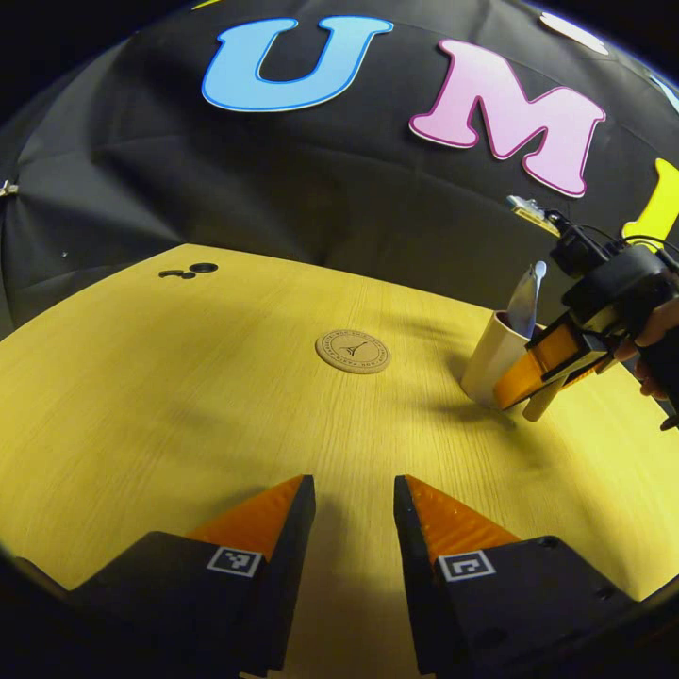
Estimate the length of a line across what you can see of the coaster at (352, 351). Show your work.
Real size ≈ 9.2 cm
Opposite edges: (315, 344), (390, 358)
Apparent size = √((390 − 315)² + (358 − 344)²) = 76 px
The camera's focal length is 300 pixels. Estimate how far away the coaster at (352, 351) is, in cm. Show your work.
Distance from the camera = focal length × real size ÷ apparent size = 300 × 9.2 ÷ 76 = 36.3 cm
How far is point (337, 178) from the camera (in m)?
0.444
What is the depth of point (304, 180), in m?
0.449
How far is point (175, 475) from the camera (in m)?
0.164
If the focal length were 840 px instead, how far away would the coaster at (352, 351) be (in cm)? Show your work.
Distance from the camera = focal length × real size ÷ apparent size = 840 × 9.2 ÷ 76 = 101.7 cm
